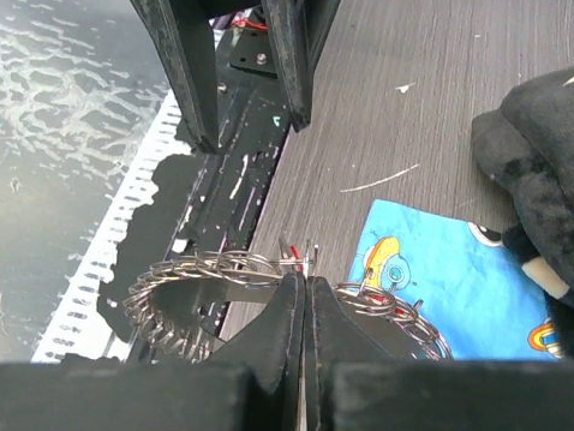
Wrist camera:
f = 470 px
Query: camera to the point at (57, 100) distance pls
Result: 19.2 in, roughly.
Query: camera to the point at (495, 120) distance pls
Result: 15.9 in, roughly.
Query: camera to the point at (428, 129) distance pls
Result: 18.1 in, roughly.
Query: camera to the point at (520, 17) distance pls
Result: 21.2 in, roughly.
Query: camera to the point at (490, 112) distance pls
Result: 17.3 in, roughly.
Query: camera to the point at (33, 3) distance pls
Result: 22.2 in, roughly.
